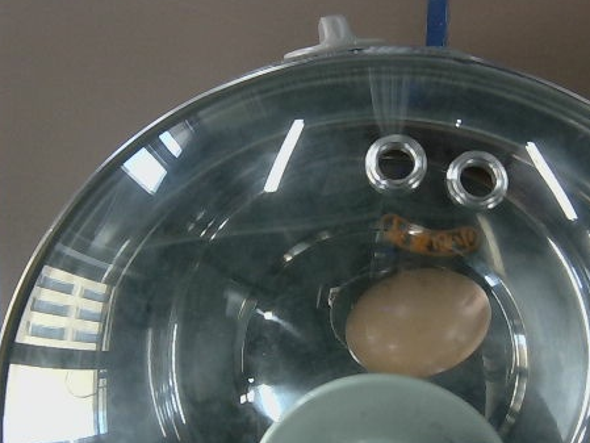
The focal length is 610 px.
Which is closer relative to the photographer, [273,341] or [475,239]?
[475,239]

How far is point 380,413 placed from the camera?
0.483ft

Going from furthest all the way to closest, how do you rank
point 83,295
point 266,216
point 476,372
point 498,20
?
point 498,20, point 476,372, point 266,216, point 83,295

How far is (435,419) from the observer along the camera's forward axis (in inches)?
5.74

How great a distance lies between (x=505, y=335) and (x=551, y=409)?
0.117 feet

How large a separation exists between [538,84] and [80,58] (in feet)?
0.80

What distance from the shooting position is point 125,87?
327 mm

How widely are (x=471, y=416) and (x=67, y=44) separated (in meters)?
0.28

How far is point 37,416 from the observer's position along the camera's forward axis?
7.80 inches

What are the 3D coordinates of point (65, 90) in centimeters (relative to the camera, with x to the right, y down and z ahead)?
(-12.1, -6.9, 33.2)

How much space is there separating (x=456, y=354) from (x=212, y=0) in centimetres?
21.1

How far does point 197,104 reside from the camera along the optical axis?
7.28 inches

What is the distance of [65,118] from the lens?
1.093 feet

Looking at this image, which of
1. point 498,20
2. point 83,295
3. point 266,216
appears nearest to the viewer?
point 83,295

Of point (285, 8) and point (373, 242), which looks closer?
point (373, 242)

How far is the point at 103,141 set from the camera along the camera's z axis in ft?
1.08

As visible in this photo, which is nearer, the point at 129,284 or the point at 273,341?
the point at 129,284

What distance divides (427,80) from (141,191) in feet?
0.31

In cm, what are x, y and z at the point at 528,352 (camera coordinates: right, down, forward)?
(10.0, 5.6, 25.2)

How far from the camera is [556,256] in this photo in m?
0.23

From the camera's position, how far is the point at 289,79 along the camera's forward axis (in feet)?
0.61

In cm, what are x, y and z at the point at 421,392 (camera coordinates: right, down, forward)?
(3.2, 4.3, 14.9)
